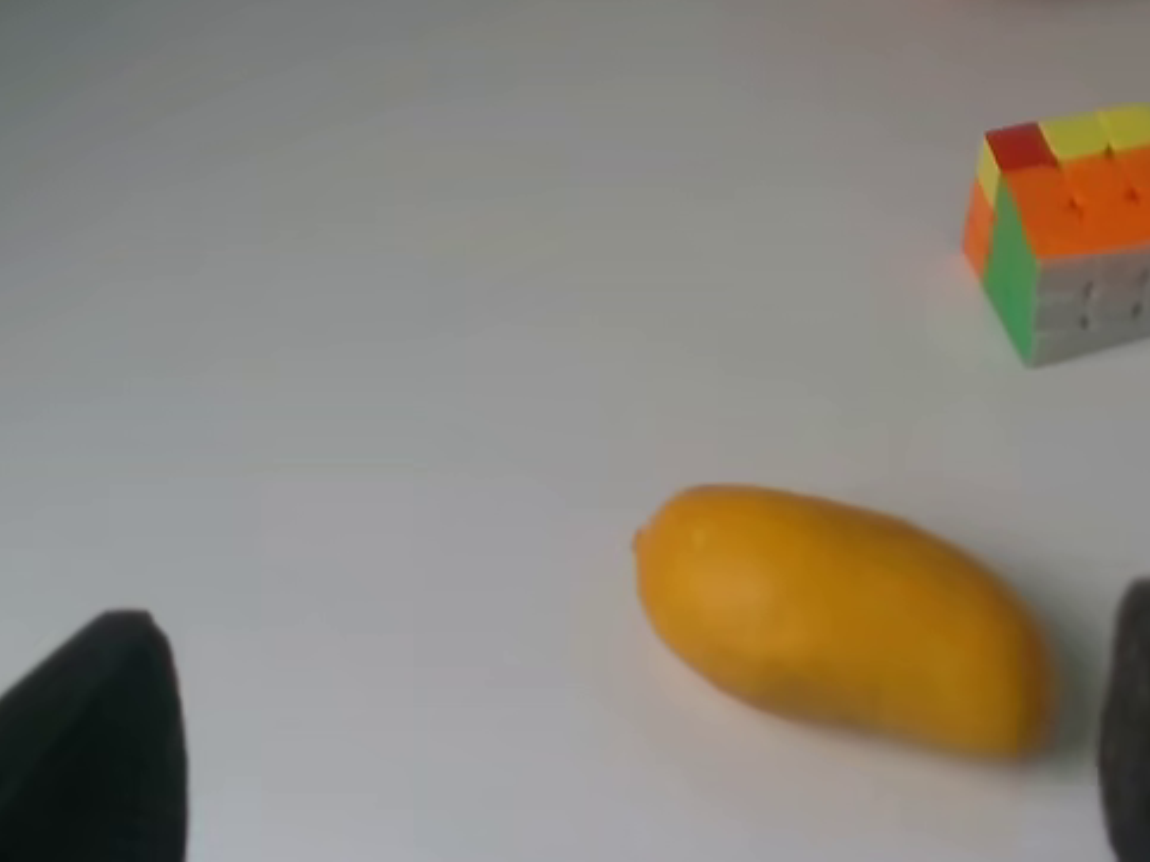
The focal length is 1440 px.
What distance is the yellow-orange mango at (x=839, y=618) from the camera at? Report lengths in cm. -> The depth is 37.7 centimeters.
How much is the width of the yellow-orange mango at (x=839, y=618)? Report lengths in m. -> 0.057 meters or so.
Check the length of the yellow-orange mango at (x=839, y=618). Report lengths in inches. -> close to 4.5 inches
